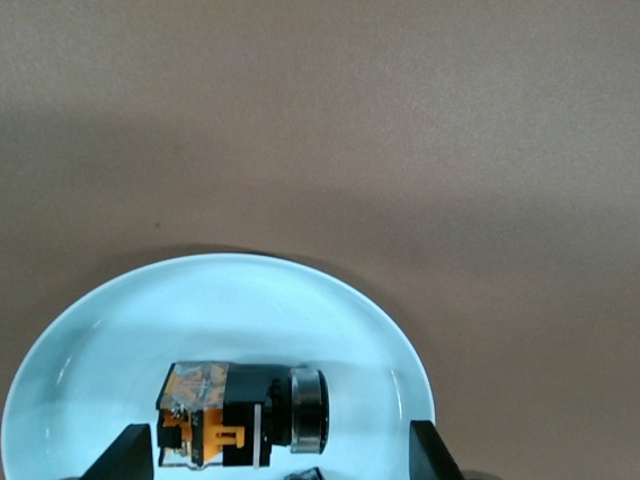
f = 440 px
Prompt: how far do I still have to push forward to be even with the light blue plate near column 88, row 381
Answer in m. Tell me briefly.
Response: 0.029 meters in the pointing direction.

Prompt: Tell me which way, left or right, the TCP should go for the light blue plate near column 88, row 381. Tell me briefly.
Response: Hmm, left.

